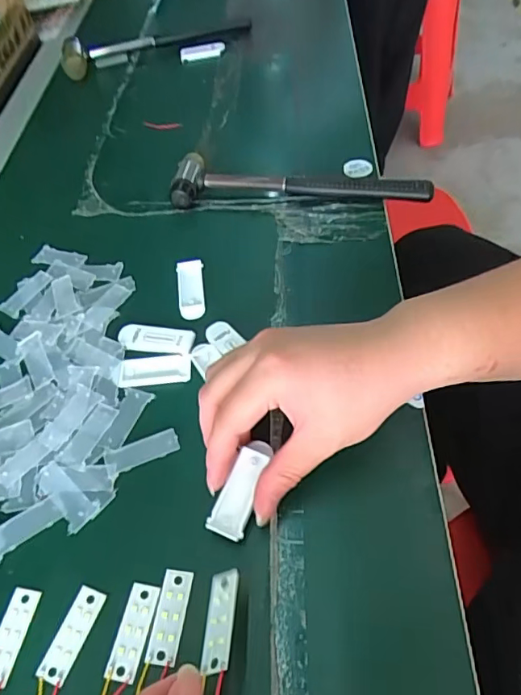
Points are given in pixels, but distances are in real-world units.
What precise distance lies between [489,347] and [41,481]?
0.938 ft

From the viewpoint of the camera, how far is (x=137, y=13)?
841 millimetres

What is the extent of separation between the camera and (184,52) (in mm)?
652

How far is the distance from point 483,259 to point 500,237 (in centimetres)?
114.2

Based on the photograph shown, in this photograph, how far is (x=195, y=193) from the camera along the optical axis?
0.47 m

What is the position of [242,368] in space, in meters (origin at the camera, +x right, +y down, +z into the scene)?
(-0.010, 0.012, 0.288)

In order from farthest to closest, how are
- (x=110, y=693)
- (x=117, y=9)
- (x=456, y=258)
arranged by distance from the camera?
(x=117, y=9) > (x=456, y=258) > (x=110, y=693)

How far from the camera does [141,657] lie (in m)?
0.27

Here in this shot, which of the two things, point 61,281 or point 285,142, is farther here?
point 285,142

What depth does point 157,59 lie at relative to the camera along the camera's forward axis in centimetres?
66.6

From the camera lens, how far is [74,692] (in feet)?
0.86

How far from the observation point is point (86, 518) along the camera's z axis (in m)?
0.31

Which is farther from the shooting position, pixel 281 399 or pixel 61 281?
pixel 61 281

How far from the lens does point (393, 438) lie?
0.32 m

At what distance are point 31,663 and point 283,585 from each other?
0.458 feet

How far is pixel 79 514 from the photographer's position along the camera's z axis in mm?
311

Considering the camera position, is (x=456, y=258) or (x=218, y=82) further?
(x=218, y=82)

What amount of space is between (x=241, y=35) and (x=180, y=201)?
343 millimetres

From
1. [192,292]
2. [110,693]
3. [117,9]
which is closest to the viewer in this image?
[110,693]

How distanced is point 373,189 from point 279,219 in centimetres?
8.8

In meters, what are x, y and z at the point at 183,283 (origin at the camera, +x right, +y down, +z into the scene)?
(-0.062, -0.052, 0.413)

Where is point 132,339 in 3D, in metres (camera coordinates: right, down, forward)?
(-0.097, -0.006, 0.387)

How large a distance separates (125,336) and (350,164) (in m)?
0.28
